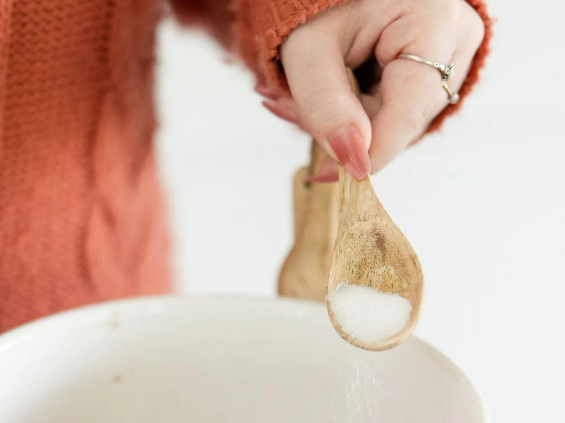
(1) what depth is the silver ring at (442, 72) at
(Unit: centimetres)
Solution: About 42.3 centimetres
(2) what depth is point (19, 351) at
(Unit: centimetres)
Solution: About 44.2 centimetres
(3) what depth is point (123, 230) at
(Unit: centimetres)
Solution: About 55.8 centimetres
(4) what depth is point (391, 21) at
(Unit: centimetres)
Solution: About 42.6 centimetres
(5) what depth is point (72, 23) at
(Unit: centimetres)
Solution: About 49.1 centimetres
